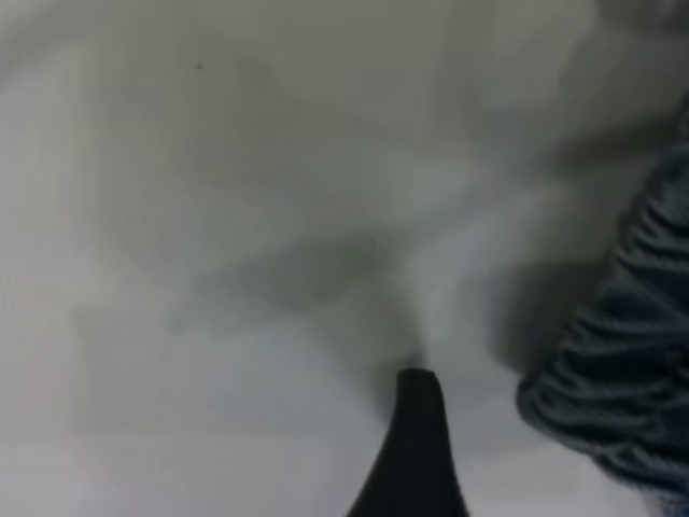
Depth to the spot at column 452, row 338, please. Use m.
0.12 m
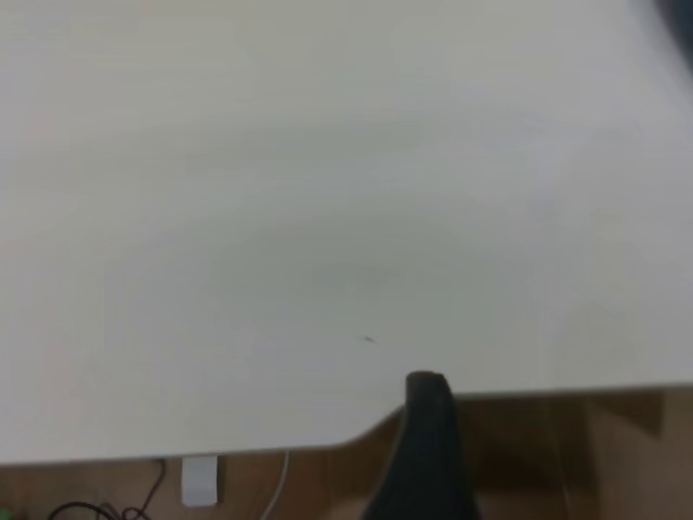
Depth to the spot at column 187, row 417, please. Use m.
0.36 m
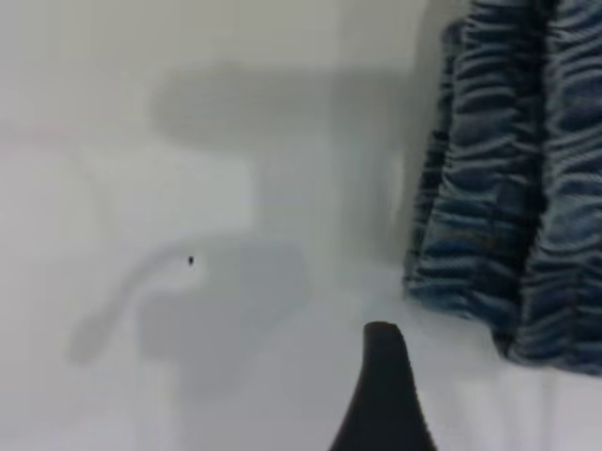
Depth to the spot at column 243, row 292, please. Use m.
0.20 m
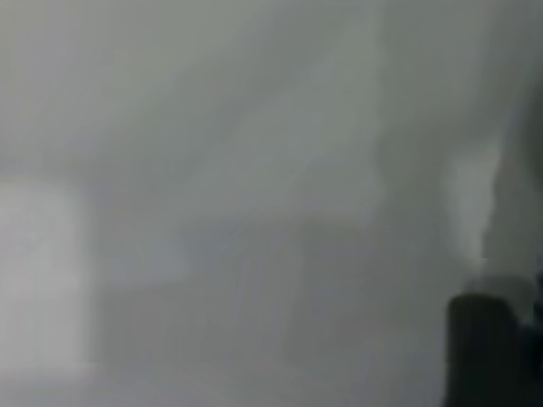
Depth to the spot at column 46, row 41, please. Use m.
0.14 m
